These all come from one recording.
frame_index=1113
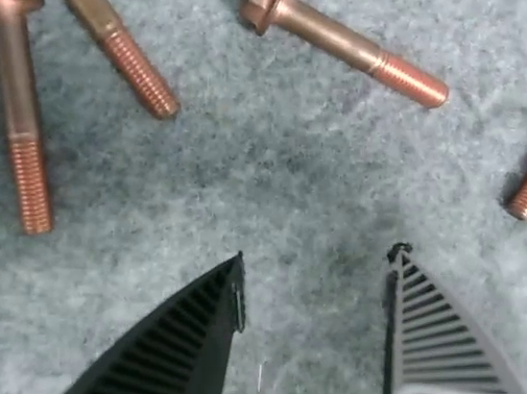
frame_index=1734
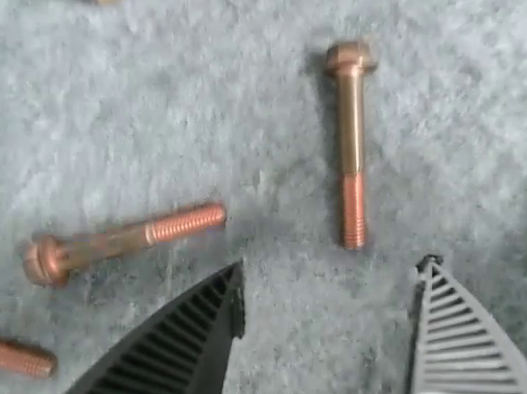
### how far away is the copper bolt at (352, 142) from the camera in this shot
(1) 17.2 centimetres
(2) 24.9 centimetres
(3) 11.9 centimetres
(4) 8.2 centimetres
(1) 17.2 centimetres

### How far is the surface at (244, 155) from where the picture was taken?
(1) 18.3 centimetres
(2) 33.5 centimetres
(1) 18.3 centimetres

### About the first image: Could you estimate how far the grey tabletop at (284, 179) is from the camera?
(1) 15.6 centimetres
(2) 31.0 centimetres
(1) 15.6 centimetres

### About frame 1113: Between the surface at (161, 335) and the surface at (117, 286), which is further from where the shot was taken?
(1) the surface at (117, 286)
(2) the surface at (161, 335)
(1) the surface at (117, 286)

